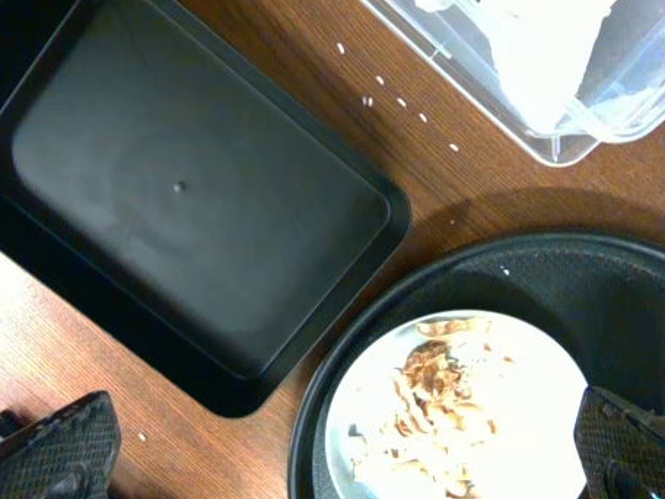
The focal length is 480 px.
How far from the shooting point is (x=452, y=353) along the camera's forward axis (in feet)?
1.080

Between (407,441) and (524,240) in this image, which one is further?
(407,441)

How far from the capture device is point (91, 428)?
0.088 m

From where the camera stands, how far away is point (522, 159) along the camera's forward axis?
317 millimetres

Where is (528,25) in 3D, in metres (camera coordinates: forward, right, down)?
(0.275, 0.117, -0.133)

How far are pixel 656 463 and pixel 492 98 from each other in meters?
0.280

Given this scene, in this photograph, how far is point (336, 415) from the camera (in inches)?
13.13

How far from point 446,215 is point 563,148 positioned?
0.294ft

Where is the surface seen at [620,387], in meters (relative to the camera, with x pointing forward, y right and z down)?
(0.333, 0.209, 0.100)

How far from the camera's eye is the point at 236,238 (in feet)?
1.092

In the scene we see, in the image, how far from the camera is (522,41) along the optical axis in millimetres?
268

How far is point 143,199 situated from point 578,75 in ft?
0.988

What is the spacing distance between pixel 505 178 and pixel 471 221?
0.120 feet

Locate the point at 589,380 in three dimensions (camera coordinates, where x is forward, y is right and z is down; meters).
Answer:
(0.333, 0.186, 0.094)

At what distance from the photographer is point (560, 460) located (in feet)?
1.089

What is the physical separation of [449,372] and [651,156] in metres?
0.203

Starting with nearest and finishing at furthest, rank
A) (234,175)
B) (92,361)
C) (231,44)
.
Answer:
(231,44)
(234,175)
(92,361)

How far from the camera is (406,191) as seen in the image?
32.4 cm

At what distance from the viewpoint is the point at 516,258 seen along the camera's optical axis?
12.71 inches

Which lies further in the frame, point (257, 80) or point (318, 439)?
point (318, 439)

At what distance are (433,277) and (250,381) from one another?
151mm

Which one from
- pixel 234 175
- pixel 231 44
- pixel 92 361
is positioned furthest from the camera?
pixel 92 361
